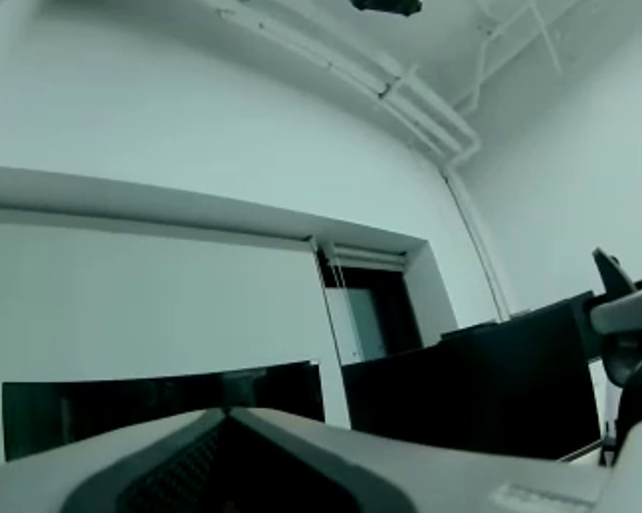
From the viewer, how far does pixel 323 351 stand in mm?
1143

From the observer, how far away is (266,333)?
3.253 ft

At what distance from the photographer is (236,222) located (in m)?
1.06

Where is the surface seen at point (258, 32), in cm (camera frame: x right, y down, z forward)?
(-23.7, -113.4, 130.8)

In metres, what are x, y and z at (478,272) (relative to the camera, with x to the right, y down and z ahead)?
(1.241, 0.114, 2.400)

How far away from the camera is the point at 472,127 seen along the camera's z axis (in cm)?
297.2

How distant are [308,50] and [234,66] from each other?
0.41 m

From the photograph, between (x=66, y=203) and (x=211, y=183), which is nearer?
(x=66, y=203)

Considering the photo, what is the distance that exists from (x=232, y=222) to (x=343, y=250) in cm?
63.6

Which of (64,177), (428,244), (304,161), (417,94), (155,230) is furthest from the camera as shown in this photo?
(417,94)

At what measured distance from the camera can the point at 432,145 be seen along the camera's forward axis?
104.93 inches

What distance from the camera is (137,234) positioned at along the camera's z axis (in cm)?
80.2

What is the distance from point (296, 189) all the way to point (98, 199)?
746 mm

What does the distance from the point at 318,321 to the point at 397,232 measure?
2.360 ft

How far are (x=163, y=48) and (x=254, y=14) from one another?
472 mm

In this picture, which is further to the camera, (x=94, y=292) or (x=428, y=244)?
(x=428, y=244)

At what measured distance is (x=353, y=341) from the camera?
177.8 cm

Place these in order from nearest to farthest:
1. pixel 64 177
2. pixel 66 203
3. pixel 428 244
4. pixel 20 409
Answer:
pixel 20 409 → pixel 64 177 → pixel 66 203 → pixel 428 244

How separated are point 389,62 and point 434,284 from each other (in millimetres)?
1358

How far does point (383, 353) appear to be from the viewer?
6.310 ft

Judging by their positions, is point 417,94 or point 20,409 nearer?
point 20,409

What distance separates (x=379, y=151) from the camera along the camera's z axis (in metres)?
2.06

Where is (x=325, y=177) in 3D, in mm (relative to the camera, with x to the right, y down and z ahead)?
(31, -365, 1406)
